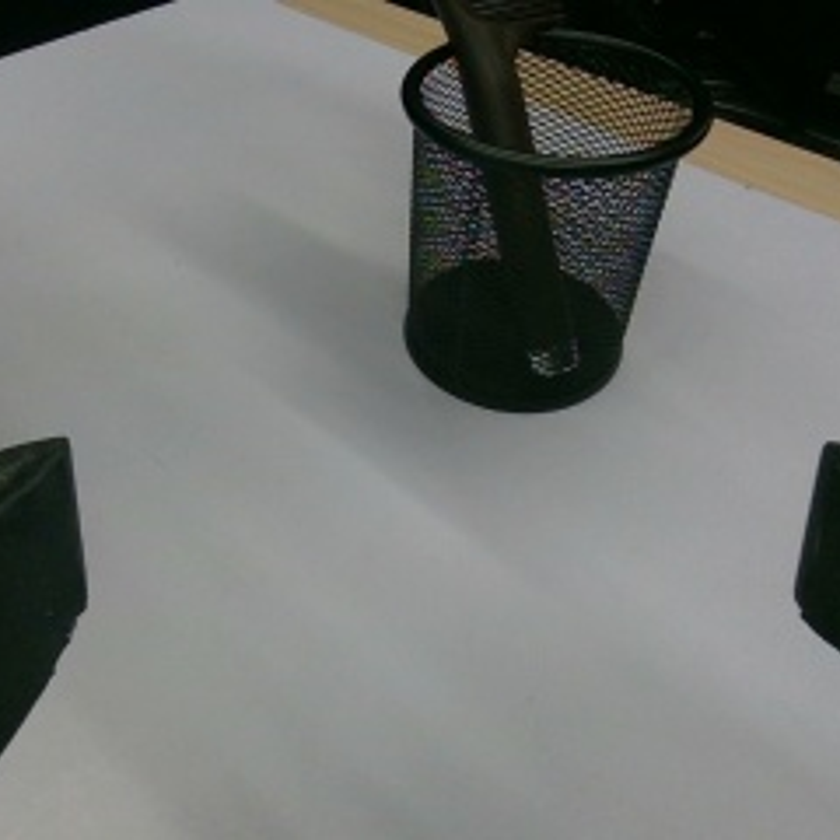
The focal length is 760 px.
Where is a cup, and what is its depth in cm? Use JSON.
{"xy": [554, 211], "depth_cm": 21.2}
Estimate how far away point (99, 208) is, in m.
0.360
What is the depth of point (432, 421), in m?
0.269
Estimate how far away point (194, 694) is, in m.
0.204
